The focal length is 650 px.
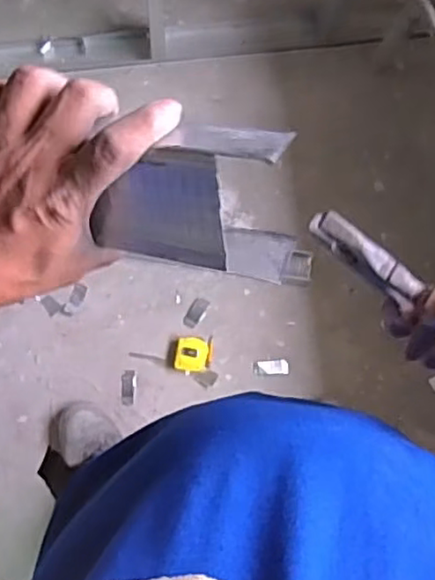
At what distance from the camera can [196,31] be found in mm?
1513

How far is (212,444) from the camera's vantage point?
1.133ft

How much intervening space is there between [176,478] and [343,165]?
3.990 feet

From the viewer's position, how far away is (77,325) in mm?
1387

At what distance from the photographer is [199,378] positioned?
4.477 feet

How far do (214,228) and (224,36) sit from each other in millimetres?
1305

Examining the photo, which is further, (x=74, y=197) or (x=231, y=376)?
(x=231, y=376)

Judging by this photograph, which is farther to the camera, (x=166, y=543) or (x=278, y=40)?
(x=278, y=40)

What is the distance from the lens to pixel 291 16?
1.524 m

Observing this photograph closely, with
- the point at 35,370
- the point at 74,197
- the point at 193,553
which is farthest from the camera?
the point at 35,370

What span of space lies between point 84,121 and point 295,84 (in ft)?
4.041

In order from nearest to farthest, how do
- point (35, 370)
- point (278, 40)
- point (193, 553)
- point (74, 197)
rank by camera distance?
point (193, 553) < point (74, 197) < point (35, 370) < point (278, 40)

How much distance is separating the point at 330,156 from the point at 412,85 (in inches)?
9.42

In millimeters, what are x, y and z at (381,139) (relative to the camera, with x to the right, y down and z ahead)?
(370, -339, 1501)

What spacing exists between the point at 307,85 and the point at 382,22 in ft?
0.651

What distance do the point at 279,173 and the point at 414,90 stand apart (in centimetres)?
35.0

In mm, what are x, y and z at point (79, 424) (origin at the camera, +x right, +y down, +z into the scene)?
(-279, 273, 1295)

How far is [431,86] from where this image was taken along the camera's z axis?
1.442 m

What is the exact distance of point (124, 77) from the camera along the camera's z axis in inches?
57.96

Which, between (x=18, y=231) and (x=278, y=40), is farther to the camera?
(x=278, y=40)

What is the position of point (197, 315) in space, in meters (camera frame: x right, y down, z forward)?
(-0.044, 0.056, 1.400)

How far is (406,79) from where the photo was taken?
1462 mm

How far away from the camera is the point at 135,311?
1.404 meters
